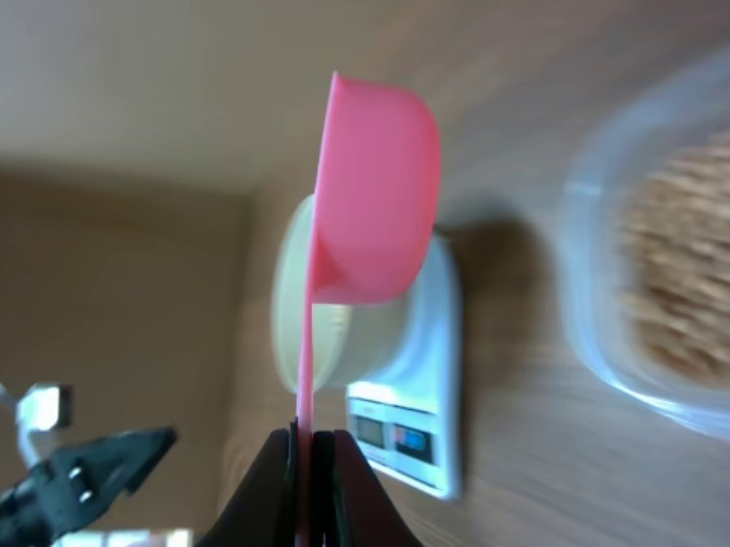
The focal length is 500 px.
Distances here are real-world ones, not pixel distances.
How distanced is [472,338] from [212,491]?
37.62 inches

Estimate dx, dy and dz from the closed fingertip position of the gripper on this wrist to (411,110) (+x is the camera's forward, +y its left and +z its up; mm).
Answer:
(47, -23, 81)

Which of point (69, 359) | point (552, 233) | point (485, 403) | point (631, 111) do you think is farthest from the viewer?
point (69, 359)

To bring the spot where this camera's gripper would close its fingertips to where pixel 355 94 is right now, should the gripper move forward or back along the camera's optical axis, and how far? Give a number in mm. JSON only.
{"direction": "forward", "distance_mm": 46}

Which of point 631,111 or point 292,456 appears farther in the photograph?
point 631,111

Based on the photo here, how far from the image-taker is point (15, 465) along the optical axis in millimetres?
947

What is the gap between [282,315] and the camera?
473mm

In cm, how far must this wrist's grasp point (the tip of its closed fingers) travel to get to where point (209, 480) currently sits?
115.2

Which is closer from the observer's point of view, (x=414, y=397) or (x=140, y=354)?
(x=414, y=397)

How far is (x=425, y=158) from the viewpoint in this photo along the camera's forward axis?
0.451 feet

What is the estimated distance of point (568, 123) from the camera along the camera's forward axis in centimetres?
32.0

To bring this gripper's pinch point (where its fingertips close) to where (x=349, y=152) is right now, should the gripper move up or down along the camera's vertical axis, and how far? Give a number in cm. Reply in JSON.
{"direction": "up", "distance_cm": 6.7}

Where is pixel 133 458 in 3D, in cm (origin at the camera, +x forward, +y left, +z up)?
(39.7, 19.6, -15.6)

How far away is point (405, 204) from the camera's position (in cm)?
13.5

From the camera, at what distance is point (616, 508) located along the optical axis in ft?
0.853

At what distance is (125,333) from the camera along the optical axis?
3.498ft

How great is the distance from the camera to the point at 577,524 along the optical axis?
27.9cm

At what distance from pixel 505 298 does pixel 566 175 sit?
89 mm

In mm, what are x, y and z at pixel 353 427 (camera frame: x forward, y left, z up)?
(492, 12, -154)

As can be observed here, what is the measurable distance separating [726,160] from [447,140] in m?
0.266

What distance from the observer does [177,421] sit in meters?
1.089

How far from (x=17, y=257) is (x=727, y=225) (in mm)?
1208

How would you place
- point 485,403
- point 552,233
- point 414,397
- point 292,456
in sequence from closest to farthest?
point 292,456
point 552,233
point 485,403
point 414,397

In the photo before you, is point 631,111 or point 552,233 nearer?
point 631,111

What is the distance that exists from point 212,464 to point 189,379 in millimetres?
203

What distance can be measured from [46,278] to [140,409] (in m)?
0.359

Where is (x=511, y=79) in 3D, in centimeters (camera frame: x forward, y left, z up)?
(37.3, -10.6, 14.2)
